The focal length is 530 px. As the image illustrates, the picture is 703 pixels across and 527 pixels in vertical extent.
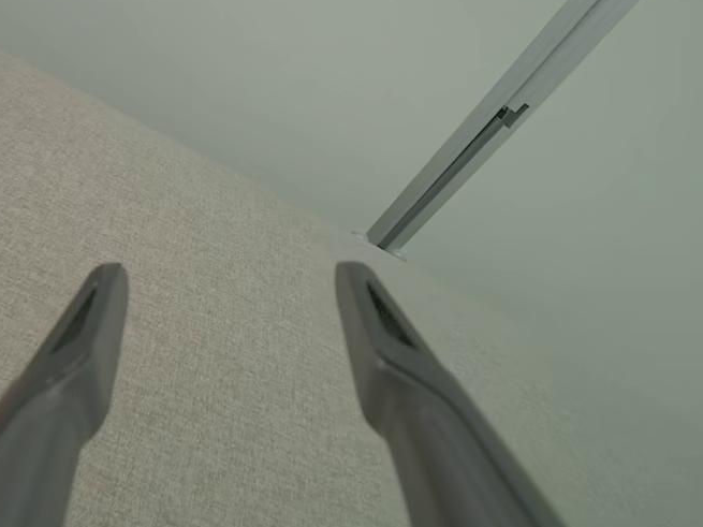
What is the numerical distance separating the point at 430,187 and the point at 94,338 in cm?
72.8

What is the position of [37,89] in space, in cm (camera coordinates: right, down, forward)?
(-22.3, -12.5, 33.5)

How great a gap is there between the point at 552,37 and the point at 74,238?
620 millimetres

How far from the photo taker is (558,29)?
0.659 metres

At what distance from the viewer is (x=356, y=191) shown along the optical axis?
75.9cm

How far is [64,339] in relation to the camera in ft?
0.263

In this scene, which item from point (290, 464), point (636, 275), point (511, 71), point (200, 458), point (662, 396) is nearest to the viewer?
point (200, 458)

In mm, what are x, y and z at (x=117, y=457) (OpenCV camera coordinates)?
(-86, 73, 184)

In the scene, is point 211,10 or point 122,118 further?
point 211,10

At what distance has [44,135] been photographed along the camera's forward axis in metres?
0.294

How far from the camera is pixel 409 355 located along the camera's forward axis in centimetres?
8.3

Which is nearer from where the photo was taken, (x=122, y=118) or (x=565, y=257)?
(x=122, y=118)

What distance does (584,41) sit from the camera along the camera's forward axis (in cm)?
67.5

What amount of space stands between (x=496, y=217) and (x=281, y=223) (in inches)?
19.51

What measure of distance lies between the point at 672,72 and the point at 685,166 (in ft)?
0.466

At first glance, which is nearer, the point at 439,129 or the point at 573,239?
the point at 439,129

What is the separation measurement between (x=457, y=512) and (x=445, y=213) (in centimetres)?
75.8

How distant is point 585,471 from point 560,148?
0.481 metres

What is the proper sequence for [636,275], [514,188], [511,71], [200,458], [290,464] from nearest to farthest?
[200,458]
[290,464]
[511,71]
[514,188]
[636,275]

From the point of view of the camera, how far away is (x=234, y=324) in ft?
0.891

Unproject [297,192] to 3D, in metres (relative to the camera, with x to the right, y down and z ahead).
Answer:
(-0.075, -0.100, 0.740)

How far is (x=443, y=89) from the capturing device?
684 mm

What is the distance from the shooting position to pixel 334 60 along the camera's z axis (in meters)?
0.641
